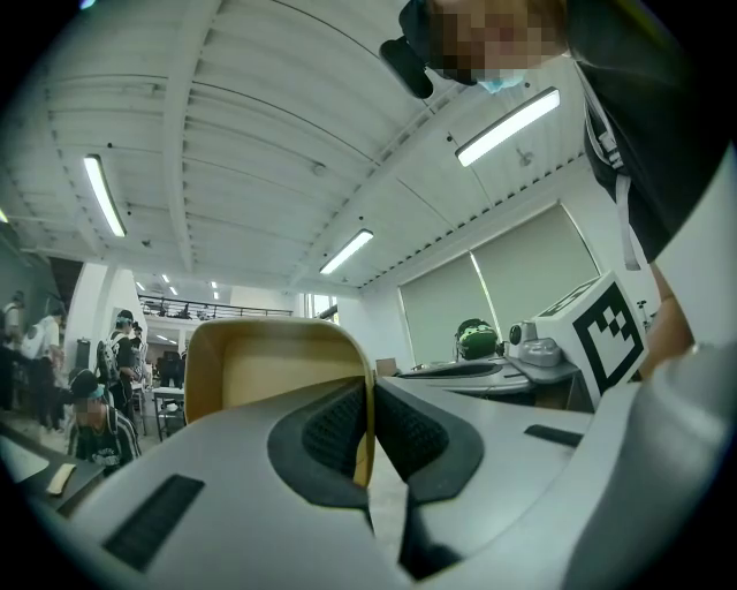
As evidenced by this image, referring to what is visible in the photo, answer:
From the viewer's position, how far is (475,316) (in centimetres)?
312.9

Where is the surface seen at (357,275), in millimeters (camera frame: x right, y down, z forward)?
(-281, -415, 4472)

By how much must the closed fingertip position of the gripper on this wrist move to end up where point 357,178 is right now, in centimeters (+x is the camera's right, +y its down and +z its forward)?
(-13.9, -144.1, 178.0)

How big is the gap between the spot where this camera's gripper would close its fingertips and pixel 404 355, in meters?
4.290

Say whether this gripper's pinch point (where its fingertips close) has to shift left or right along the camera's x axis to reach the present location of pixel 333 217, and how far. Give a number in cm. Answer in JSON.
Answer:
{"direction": "left", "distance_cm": 52.7}

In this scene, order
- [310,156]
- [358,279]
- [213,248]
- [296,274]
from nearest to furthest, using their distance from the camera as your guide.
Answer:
1. [310,156]
2. [213,248]
3. [296,274]
4. [358,279]

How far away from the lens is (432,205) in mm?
2504

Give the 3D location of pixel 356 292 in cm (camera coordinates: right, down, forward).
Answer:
(-35.4, 0.5, 510.7)

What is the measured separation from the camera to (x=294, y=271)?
141.30 inches

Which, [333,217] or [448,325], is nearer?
[333,217]

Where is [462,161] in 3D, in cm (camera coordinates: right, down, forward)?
(94.3, -130.8, 137.6)

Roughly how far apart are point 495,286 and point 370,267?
9.040ft

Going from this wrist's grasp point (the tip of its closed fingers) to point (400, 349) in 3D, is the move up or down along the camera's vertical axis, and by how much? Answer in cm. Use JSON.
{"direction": "down", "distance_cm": 138.1}

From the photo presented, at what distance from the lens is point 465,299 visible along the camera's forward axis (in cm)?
327.8

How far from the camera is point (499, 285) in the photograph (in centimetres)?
285.0

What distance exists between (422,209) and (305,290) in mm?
3101

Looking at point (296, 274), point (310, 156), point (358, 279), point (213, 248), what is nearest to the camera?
point (310, 156)

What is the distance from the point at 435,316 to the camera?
3691 millimetres

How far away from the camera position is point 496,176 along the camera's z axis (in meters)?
1.975

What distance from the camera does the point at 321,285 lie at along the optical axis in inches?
172.08

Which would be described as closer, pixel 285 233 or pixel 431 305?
pixel 285 233

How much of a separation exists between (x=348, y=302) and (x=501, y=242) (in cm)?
439.9

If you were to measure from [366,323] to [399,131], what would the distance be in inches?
172.55

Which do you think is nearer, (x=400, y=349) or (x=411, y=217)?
(x=411, y=217)

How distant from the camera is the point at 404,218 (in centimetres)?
271.0

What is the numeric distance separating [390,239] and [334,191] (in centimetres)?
149.1

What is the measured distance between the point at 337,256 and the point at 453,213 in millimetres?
2128
